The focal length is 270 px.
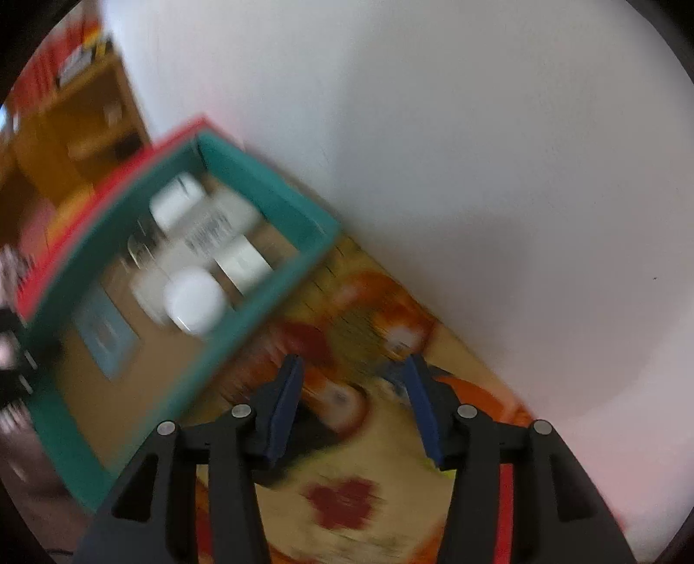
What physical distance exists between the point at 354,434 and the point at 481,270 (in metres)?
0.156

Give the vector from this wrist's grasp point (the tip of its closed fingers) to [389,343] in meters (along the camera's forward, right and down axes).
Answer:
(0.080, 0.028, 0.007)

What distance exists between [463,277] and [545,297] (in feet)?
0.214

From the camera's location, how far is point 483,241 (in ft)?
0.521

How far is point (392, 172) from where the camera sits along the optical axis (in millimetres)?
167

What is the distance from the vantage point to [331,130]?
0.171 metres

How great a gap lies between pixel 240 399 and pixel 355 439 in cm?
9.6

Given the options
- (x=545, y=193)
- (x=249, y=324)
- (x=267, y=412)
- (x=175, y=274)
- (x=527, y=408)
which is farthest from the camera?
(x=527, y=408)

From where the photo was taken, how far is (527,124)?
9.0 cm

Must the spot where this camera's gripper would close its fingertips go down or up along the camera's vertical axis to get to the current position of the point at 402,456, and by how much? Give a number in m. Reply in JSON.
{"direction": "down", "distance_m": 0.107}

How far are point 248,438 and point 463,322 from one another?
199 millimetres

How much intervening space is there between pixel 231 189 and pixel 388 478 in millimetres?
295

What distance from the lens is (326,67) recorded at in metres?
0.133

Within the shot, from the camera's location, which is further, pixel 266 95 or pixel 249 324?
pixel 266 95

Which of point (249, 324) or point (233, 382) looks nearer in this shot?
point (249, 324)

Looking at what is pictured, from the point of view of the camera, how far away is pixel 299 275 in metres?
0.163

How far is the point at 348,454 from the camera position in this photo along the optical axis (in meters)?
0.186

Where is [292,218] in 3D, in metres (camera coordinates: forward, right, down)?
(0.196, -0.047, -0.054)

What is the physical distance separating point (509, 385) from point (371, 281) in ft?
0.592

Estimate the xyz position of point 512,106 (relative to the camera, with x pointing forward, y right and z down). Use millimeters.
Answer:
(89, 78, -89)

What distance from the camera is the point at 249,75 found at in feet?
0.562

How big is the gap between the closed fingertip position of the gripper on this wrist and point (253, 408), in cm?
6.2

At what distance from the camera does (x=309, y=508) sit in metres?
0.164

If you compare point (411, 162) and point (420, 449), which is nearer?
point (411, 162)

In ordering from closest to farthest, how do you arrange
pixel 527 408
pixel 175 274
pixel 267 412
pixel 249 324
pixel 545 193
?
pixel 267 412 → pixel 545 193 → pixel 249 324 → pixel 175 274 → pixel 527 408

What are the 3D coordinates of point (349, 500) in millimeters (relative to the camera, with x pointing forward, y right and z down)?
(169, -3, 175)

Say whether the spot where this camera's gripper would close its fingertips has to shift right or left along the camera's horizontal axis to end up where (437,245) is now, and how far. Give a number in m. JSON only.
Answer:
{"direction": "right", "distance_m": 0.060}
